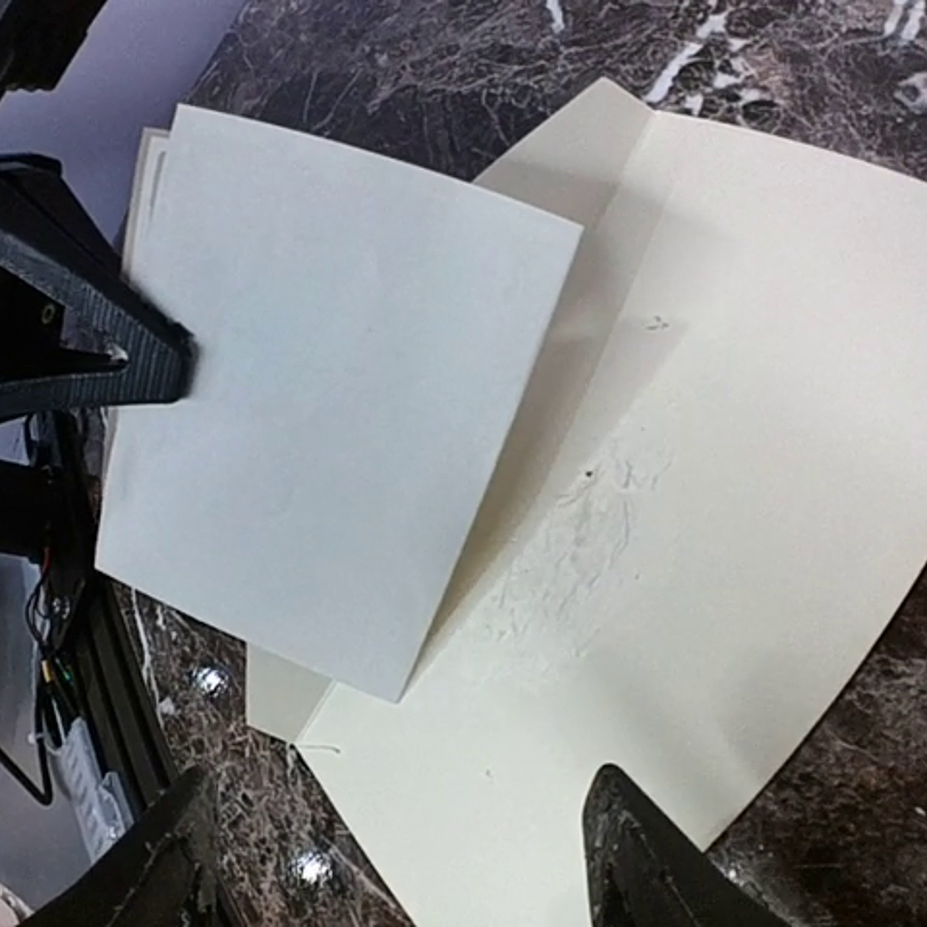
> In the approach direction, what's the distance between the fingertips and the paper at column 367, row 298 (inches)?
The along-axis distance from the fingertips to the paper at column 367, row 298 works out to 3.1 inches.
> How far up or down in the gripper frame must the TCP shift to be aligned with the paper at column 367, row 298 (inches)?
The up/down offset of the paper at column 367, row 298 from the tool axis, in the gripper's own frame, is 2.3 inches up.
